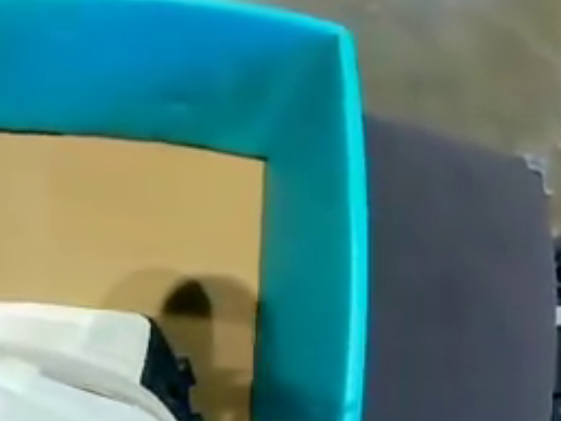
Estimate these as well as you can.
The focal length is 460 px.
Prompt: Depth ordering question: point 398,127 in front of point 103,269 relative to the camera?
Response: No

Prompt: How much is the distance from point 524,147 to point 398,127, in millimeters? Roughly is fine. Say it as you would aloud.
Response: One thousand four hundred ninety-seven millimetres

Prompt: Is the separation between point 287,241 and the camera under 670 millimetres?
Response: Yes

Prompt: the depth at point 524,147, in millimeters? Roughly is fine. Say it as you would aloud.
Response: One thousand six hundred eight millimetres

